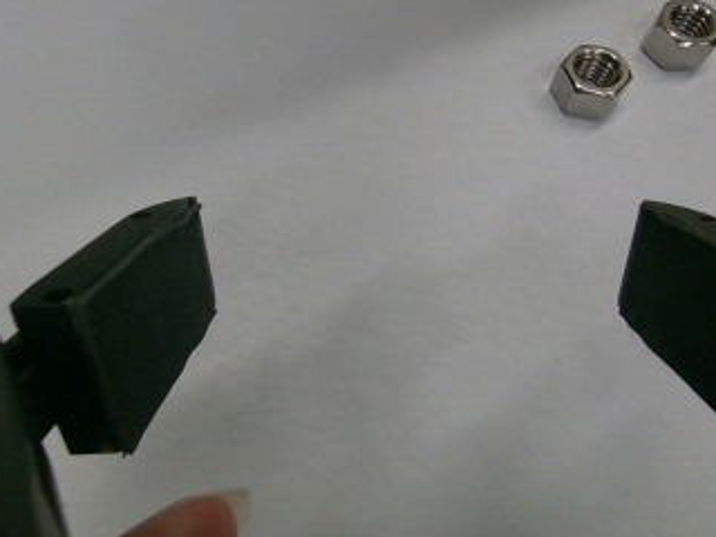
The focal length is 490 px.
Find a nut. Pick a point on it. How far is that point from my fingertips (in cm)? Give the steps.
Where the fingertips would meet: pixel (410, 247), depth ≈ 10.8 cm
Nut: pixel (591, 79), depth ≈ 16.2 cm
Ahead = object depth - fingertip depth = 16.2 - 10.8 = 5.4 cm
Right of the fingertips ≈ 6.3 cm
Down from the fingertips ≈ -5.9 cm
Total distance = √(ahead² + right² + down²) = √(5.4² + 6.3² + (-5.9)²) = 10.2 cm
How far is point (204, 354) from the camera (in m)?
0.13
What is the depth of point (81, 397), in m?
0.06
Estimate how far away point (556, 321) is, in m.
0.14
